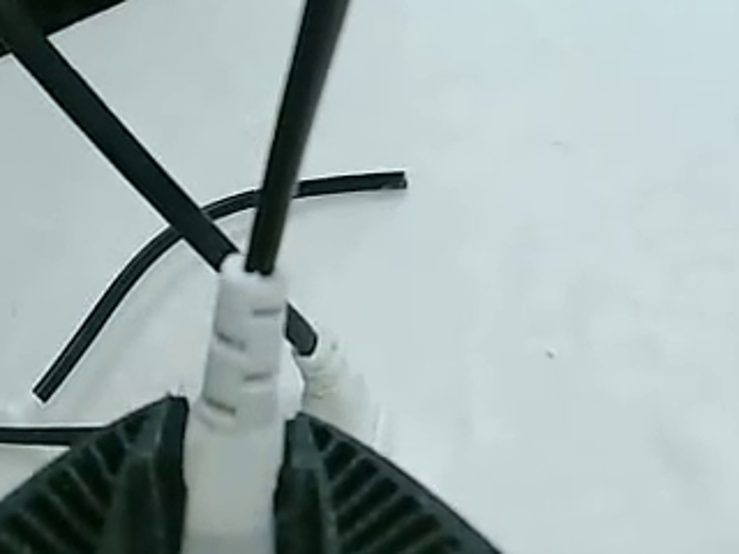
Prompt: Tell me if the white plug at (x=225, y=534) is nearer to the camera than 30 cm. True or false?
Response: True.

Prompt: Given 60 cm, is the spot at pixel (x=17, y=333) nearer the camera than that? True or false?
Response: True.

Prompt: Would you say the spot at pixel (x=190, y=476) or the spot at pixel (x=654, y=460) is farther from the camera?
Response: The spot at pixel (x=654, y=460).

